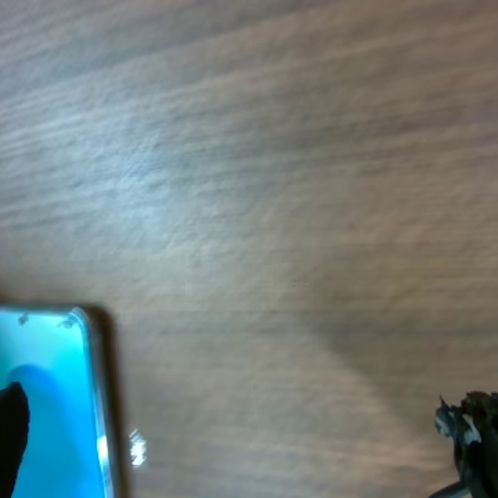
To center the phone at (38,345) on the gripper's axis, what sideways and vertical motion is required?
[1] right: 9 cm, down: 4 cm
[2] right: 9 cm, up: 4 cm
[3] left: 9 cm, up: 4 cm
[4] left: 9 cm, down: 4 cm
[4]
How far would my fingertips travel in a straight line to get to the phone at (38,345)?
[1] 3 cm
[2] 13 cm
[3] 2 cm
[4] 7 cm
[2]
